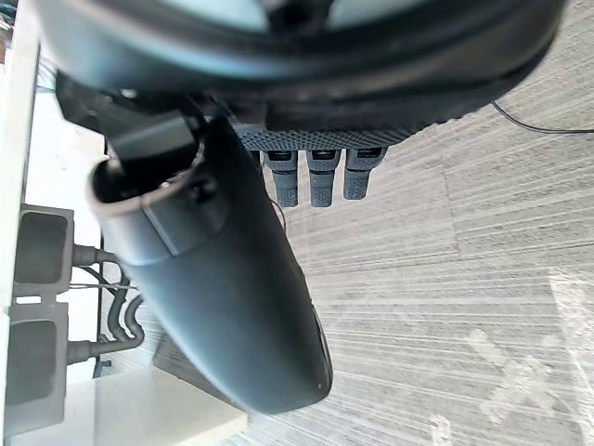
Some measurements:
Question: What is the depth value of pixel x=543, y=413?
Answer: about 0.466m

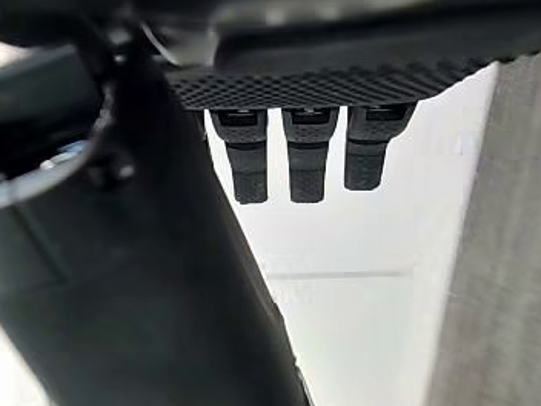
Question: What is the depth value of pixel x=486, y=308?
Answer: about 0.781m

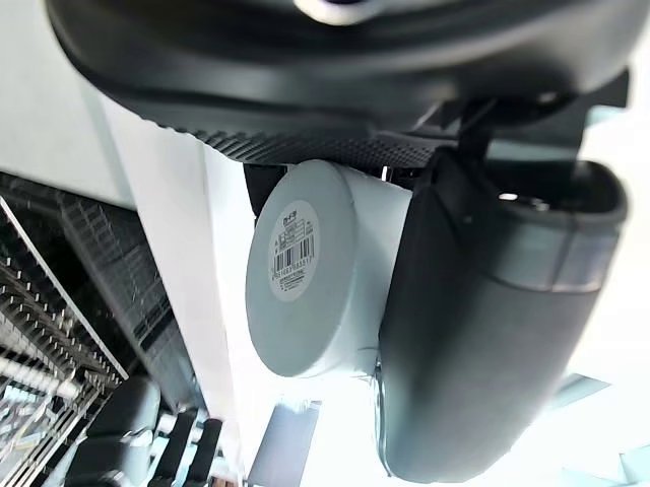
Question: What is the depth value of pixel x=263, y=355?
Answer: about 0.098m

